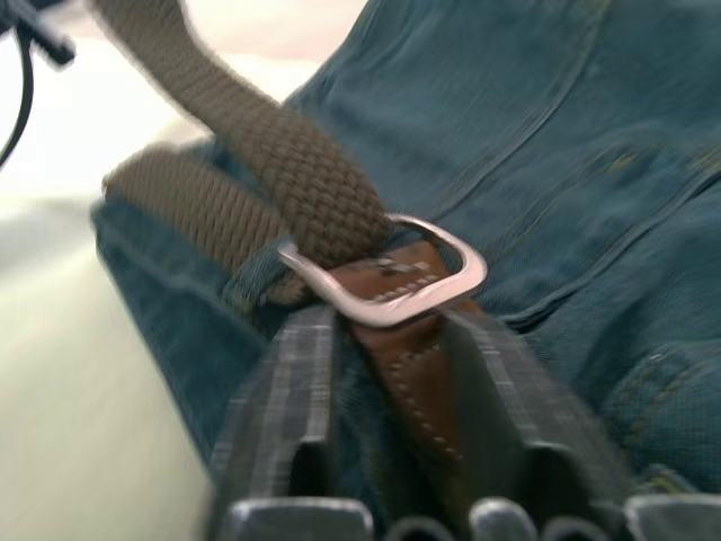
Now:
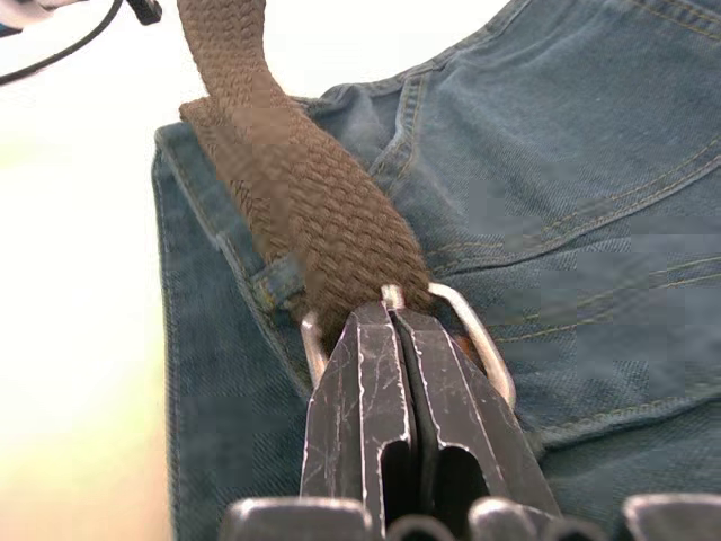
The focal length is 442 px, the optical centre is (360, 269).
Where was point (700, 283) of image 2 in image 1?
[581, 184]
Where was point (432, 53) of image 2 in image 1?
[310, 73]
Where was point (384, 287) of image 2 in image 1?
moved
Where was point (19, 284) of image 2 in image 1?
out of view
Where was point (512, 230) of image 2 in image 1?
[427, 193]
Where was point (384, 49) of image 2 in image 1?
[267, 80]
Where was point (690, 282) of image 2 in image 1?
[574, 186]
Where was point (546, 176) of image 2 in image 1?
[440, 142]
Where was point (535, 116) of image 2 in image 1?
[415, 98]
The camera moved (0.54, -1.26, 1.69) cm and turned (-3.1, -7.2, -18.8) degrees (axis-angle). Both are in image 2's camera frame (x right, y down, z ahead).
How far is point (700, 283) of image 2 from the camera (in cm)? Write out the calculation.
Same point in image 1: (581, 184)
Lens distortion: small
With the camera's turn undone = (581, 184) rotated by (3.1, 7.2, 18.8) degrees = (678, 244)
Shift in y = 244 - 283 = -39 px
Pixels from centre = 244 - 269 = -25 px
Depth = (focal length * move down - pixels from centre * move ahead) / shift = (442 * (-1.26) - (-25) * 1.69) / (-39) = (-556.92 - (-42.25)) / (-39) = -514.67 / (-39) = 13.2 cm
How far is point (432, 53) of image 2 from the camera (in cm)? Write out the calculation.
Same point in image 1: (310, 73)
Lens distortion: small
With the camera's turn undone = (310, 73) rotated by (3.1, 7.2, 18.8) degrees = (436, 47)
Shift in y = 47 - 53 = -6 px, too small to triangulate
Depth ~ 28.0 cm
